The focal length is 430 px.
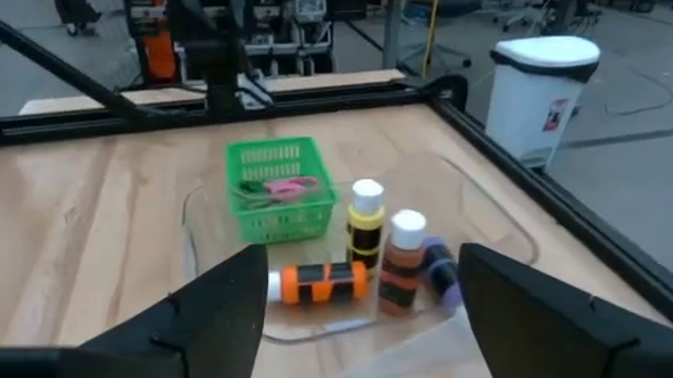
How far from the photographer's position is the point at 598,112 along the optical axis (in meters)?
2.875

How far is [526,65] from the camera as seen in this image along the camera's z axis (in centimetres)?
191.3

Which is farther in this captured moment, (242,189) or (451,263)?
(242,189)

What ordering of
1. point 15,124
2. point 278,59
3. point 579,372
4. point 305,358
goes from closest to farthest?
point 579,372 → point 305,358 → point 15,124 → point 278,59

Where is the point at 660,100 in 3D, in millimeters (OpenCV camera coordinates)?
(2259, -621, 3050)

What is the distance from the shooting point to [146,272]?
0.435 m

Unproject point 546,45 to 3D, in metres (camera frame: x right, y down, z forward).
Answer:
(0.979, -0.671, 2.028)

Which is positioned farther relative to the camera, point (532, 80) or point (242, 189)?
point (532, 80)

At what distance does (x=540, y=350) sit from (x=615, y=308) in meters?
0.014

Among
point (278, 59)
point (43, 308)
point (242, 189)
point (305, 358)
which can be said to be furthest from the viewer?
point (278, 59)

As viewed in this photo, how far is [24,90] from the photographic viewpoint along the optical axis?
8.737ft

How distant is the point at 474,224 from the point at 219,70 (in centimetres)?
44.9

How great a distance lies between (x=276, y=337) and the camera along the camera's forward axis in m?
0.375

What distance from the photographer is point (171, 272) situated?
1.431ft

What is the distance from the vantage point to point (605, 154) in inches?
94.68

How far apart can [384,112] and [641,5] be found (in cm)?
581.3

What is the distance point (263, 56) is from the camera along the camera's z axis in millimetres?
2339

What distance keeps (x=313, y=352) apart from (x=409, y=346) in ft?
0.269

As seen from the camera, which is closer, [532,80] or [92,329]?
[92,329]

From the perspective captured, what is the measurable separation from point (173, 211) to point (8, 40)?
0.350 metres

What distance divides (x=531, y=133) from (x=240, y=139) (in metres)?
1.824

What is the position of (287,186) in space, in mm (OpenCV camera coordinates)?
(-59, -3, 507)

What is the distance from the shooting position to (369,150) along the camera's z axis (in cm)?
65.8
